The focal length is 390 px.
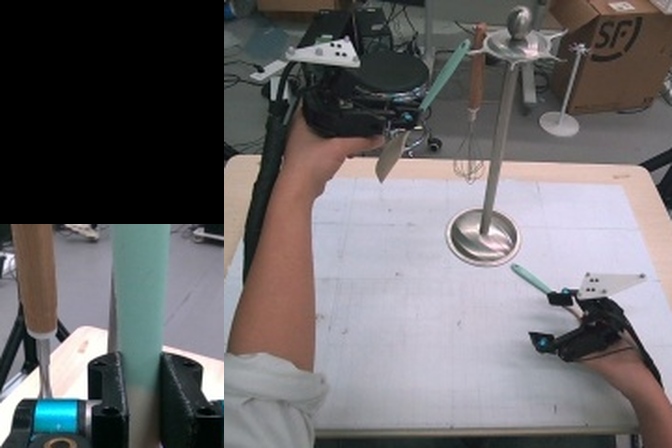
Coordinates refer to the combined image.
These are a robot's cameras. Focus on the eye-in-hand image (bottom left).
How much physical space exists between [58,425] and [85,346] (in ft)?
2.152

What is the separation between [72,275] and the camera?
2.624m

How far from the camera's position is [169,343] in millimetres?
1913

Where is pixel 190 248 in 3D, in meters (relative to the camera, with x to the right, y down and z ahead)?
(0.609, -0.674, 3.090)

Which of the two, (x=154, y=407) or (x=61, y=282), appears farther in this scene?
(x=61, y=282)

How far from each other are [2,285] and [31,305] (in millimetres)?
2313

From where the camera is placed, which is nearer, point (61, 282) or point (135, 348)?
point (135, 348)

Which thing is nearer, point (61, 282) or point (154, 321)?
point (154, 321)

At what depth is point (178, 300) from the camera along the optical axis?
7.595ft

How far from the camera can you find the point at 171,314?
216.7 centimetres

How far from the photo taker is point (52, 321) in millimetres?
208

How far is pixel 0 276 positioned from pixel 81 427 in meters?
2.536

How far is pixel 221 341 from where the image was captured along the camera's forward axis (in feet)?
6.397

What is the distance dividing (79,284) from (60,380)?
191.1 cm

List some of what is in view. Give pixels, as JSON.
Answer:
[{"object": "handle", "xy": [138, 262]}]

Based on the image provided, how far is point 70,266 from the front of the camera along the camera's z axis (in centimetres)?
274.4

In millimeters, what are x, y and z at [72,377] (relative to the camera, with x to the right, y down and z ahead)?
(-66, 70, 648)

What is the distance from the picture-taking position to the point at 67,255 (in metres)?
2.917
